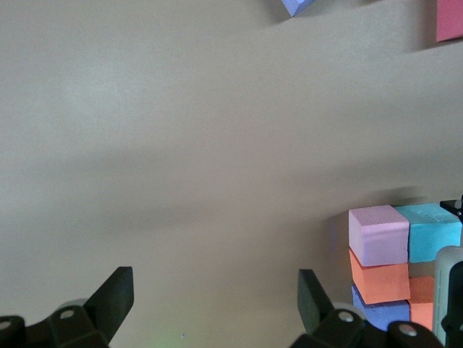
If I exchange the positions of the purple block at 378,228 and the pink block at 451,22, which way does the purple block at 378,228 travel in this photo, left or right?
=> right
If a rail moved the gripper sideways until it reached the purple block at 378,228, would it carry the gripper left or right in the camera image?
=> right
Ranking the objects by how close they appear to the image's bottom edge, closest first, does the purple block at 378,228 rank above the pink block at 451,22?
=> yes
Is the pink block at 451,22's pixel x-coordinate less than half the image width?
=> no
